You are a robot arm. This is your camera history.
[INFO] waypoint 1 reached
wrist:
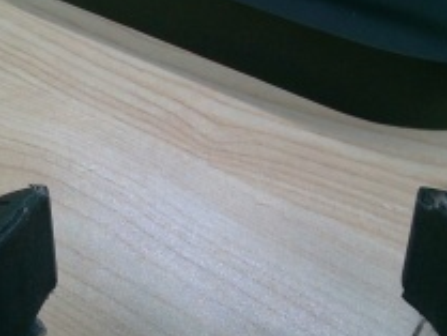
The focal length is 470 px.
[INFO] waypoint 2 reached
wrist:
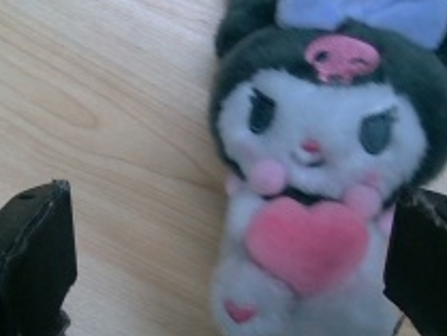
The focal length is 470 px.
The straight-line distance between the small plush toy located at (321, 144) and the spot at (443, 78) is 1.5 in.
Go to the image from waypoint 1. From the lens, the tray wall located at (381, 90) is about 6.5 in away.
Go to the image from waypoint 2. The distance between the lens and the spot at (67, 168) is 6.5 in.
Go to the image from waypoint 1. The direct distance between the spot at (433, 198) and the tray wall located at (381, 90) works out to 3.3 in.
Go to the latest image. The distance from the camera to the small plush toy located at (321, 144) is 4.9 in.
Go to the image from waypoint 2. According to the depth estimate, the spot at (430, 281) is 3.4 in from the camera.
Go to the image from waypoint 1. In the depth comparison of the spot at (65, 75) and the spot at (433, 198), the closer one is the spot at (433, 198).
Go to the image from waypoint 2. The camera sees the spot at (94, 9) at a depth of 6.9 in.
